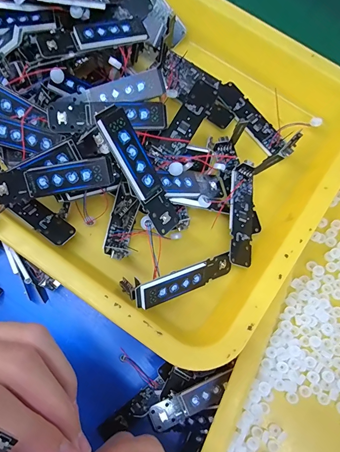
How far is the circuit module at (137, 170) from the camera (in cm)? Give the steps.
Opposite edges: (105, 110), (172, 230)
Real span ≈ 8.1 cm
Span in the image = sqrt((172 - 105)^2 + (230 - 110)^2) = 137 px
Focal length ≈ 310 px
Distance from the camera = focal length * real span / span in the image = 310 * 8.1 / 137 = 18.3 cm
